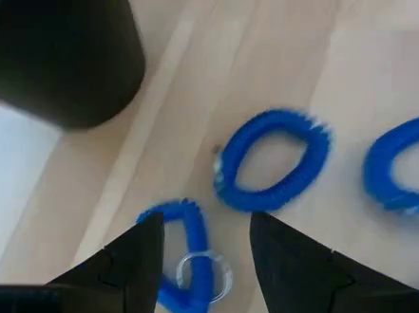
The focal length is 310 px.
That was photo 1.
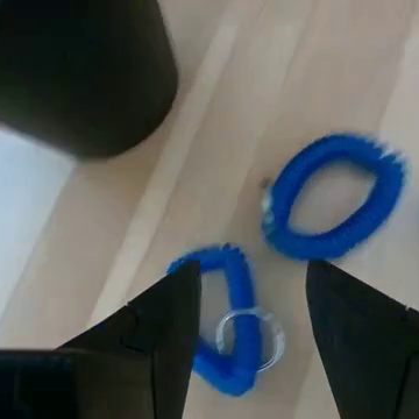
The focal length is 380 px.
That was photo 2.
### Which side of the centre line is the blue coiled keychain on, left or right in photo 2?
right

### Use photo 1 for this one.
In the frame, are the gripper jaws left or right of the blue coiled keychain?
left

